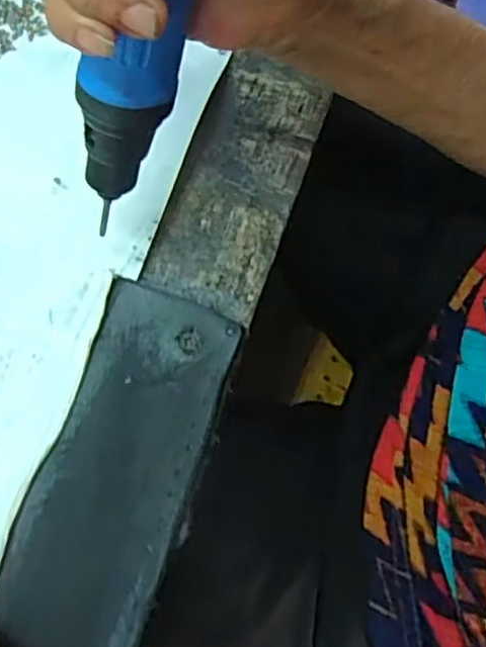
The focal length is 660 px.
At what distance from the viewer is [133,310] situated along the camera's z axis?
10.90 inches

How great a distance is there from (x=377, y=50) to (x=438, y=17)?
0.026 meters

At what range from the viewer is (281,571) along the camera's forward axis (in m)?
0.328

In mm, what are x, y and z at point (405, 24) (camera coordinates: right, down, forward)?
(59, -106, 225)

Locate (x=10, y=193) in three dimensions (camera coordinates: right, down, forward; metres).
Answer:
(-0.106, -0.059, 0.290)

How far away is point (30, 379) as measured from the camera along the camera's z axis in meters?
0.277

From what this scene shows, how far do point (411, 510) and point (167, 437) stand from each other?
0.126 m

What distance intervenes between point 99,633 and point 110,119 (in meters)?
0.172

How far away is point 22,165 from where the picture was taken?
0.953 ft

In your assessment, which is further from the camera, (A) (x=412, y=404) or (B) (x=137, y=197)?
(A) (x=412, y=404)

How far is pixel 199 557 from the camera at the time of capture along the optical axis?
32.5 cm

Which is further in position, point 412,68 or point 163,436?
point 163,436

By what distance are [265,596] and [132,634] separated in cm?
8.7

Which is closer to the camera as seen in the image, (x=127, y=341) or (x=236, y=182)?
(x=127, y=341)

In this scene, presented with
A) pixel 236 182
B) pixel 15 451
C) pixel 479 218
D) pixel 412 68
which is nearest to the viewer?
pixel 412 68

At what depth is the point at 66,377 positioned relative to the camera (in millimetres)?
274

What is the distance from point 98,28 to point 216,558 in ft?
0.791

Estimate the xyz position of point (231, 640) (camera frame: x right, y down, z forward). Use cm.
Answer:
(-0.8, 12.7, 32.4)

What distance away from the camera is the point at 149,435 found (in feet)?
0.876

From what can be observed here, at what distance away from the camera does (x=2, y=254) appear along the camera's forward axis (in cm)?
28.7

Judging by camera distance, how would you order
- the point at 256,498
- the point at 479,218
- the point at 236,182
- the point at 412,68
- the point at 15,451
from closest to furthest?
the point at 412,68 → the point at 15,451 → the point at 236,182 → the point at 256,498 → the point at 479,218

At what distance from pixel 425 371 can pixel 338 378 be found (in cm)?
13.9

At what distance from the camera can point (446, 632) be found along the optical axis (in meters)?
0.315
